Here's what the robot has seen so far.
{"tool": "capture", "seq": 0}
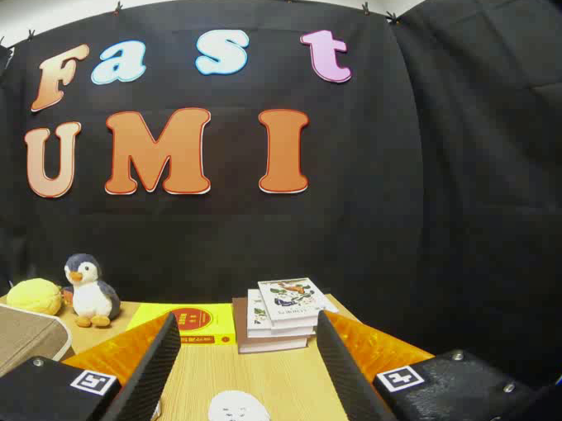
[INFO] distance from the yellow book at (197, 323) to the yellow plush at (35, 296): 44.0 cm
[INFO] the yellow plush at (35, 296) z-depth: 43.7 cm
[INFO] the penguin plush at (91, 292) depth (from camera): 52.8 cm
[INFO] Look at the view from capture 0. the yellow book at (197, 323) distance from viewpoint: 54.7 cm
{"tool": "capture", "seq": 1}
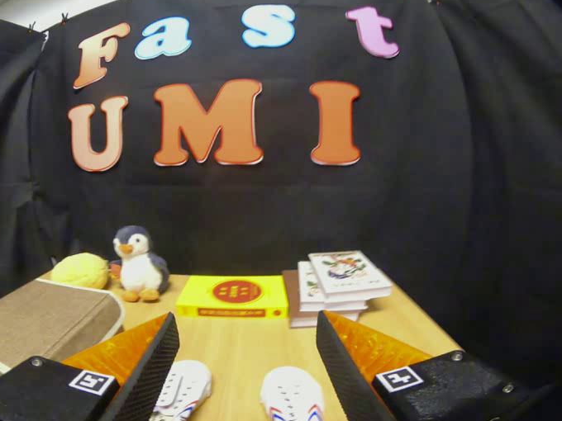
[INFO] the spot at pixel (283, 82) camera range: 78.3 cm
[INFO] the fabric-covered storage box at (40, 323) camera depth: 22.2 cm
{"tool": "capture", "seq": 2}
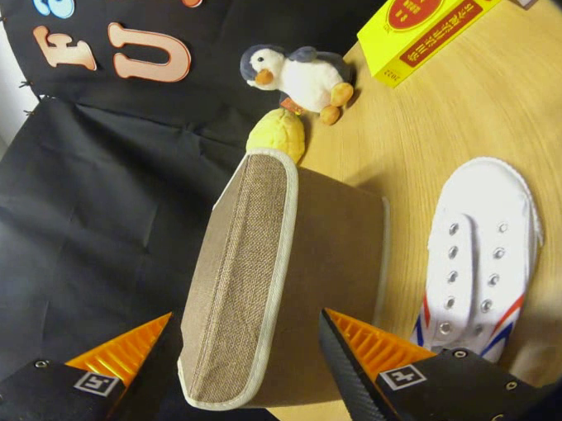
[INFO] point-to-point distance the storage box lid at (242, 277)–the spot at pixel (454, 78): 31.5 cm
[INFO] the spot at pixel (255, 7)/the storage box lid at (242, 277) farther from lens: the spot at pixel (255, 7)
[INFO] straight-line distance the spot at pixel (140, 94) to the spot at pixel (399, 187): 105.9 cm
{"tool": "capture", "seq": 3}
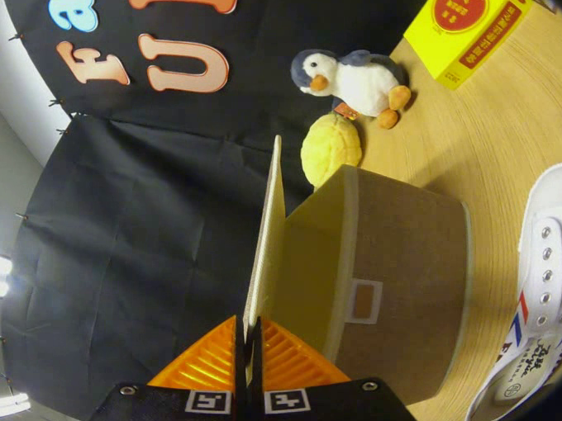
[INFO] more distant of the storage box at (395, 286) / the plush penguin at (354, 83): the plush penguin
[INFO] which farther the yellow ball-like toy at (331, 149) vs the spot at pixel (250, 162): the spot at pixel (250, 162)
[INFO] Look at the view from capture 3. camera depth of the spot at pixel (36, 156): 218.7 cm
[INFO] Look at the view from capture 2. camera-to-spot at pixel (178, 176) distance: 108.1 cm
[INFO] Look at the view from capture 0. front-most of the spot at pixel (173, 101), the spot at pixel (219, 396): the spot at pixel (219, 396)
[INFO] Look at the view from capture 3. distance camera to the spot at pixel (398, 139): 43.0 cm
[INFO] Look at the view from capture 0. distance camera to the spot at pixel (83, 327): 48.0 cm
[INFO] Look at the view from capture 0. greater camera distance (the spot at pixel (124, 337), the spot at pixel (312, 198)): the spot at pixel (312, 198)
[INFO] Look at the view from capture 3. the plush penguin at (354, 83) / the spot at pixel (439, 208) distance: 30.6 cm
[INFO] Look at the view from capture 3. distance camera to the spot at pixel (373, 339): 16.9 cm
